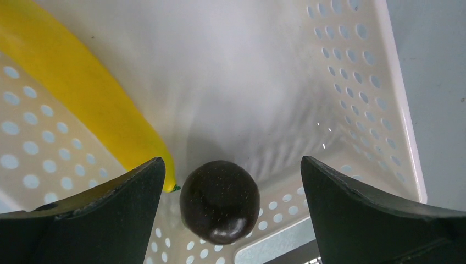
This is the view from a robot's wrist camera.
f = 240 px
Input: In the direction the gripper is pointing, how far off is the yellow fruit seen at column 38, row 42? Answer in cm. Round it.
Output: The yellow fruit seen at column 38, row 42 is 5 cm ahead.
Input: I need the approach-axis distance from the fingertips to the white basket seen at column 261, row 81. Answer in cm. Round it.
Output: Estimated 8 cm.
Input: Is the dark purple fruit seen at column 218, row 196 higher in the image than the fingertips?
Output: No.
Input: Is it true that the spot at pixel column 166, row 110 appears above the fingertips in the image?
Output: Yes.
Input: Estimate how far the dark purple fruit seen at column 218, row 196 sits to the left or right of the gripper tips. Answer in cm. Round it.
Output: Maybe 1 cm left.
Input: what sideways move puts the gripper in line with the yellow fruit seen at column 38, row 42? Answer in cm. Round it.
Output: 12 cm left, roughly.
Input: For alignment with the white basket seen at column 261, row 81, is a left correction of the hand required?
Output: No.
